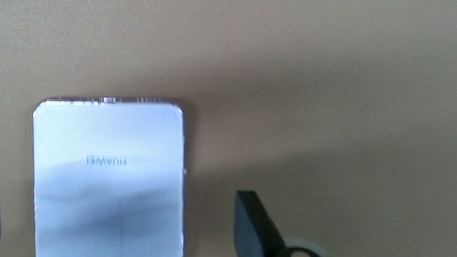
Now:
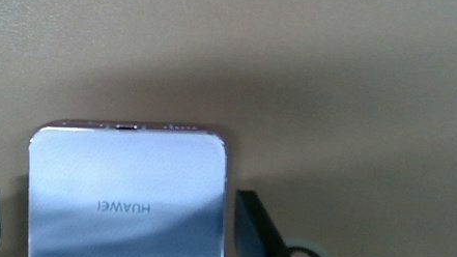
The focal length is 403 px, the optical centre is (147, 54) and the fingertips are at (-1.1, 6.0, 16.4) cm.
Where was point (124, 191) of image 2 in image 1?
[107, 149]
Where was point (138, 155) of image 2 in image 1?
[116, 121]
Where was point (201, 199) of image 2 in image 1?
[165, 154]
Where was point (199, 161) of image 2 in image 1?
[163, 124]
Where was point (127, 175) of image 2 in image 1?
[109, 137]
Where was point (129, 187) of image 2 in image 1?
[110, 146]
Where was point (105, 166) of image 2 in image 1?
[91, 130]
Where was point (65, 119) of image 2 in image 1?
[61, 95]
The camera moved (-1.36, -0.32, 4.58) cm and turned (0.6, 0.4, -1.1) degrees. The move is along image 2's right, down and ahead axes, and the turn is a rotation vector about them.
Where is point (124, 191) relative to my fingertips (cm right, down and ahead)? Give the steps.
Same point in image 1: (107, 149)
Lens distortion: small
Without the rotation = (107, 149) rotated by (-0.6, -0.4, 1.1) degrees = (102, 153)
Parallax in y = 153 - 191 = -38 px
Pixels from centre = 153 - 54 = 99 px
Depth = (focal length * move down - pixels from centre * move ahead) / parallax = (403 * (-0.32) - 99 * 4.58) / (-38) = (-128.96 - 453.42) / (-38) = -582.38 / (-38) = 15.3 cm
Right of the camera = (x - centre x) * depth / focal length = (124 - 147) * 15.3 / 403 = -0.9 cm
Down from the camera = (y - centre y) * depth / focal length = (191 - 54) * 15.3 / 403 = 5.2 cm
Offset = (right, down, depth) - fingertips = (-0.9, 5.2, 15.3) - (-1.1, 6.0, 16.4) = (0.2, -0.8, -1.1) cm
Between the fingers? yes
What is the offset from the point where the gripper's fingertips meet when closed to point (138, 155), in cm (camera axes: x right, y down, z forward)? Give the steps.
Same point in image 1: (116, 121)
Lens distortion: small
Without the rotation = (116, 121) rotated by (-0.6, -0.4, 1.1) degrees = (112, 125)
Parallax in y = 125 - 155 = -30 px
Pixels from centre = 125 - 54 = 71 px
Depth = (focal length * move down - pixels from centre * move ahead) / parallax = (403 * (-0.32) - 71 * 4.58) / (-30) = (-128.96 - 325.18) / (-30) = -454.14 / (-30) = 15.1 cm
Right of the camera = (x - centre x) * depth / focal length = (138 - 147) * 15.1 / 403 = -0.3 cm
Down from the camera = (y - centre y) * depth / focal length = (155 - 54) * 15.1 / 403 = 3.8 cm
Offset = (right, down, depth) - fingertips = (-0.3, 3.8, 15.1) - (-1.1, 6.0, 16.4) = (0.8, -2.2, -1.3) cm
Between the fingers? no
